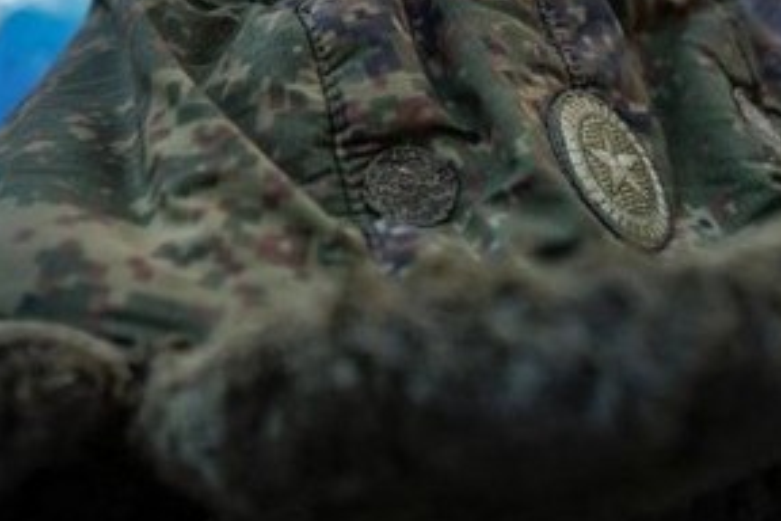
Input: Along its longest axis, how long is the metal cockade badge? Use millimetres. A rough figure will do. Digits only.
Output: 30
